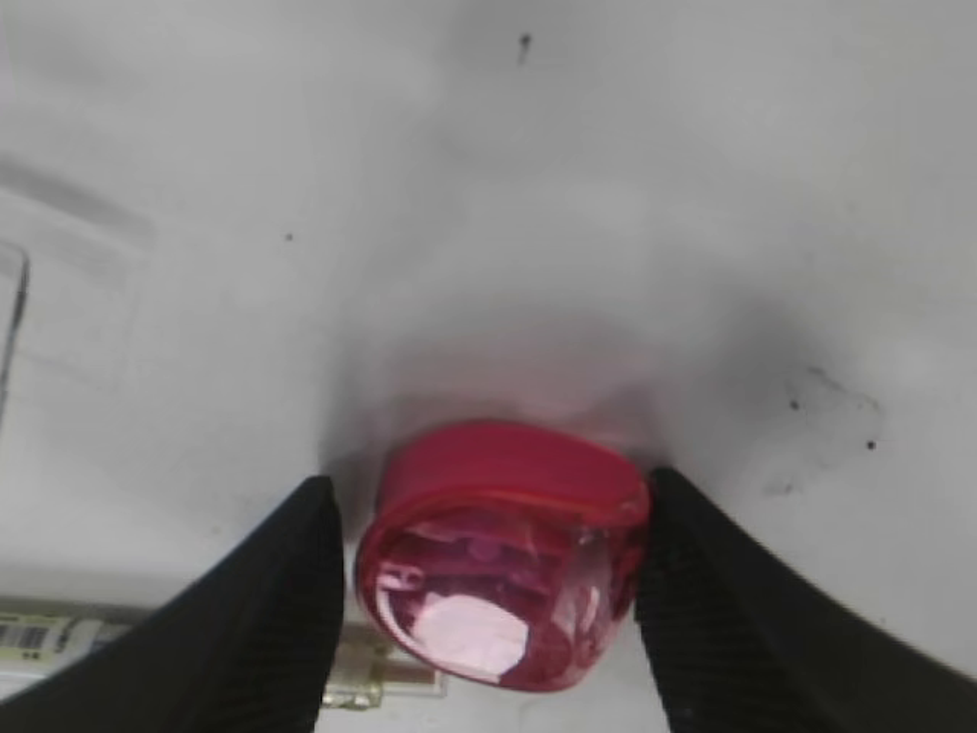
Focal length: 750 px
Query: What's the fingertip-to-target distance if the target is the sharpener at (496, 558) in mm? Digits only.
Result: 17
